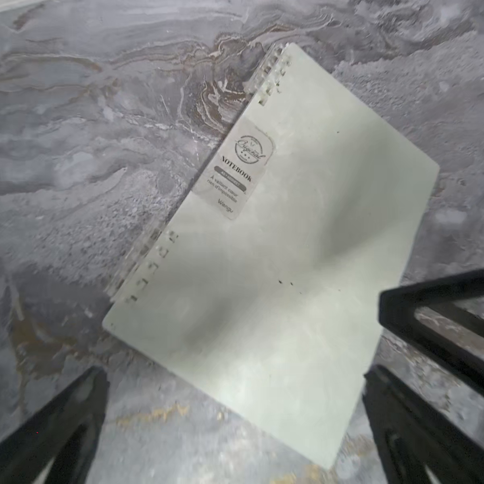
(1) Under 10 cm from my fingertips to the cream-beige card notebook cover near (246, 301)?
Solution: yes
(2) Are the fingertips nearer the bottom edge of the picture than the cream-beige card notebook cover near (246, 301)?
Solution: yes
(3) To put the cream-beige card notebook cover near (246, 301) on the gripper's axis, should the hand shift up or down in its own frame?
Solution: down
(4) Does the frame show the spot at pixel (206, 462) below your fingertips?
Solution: yes
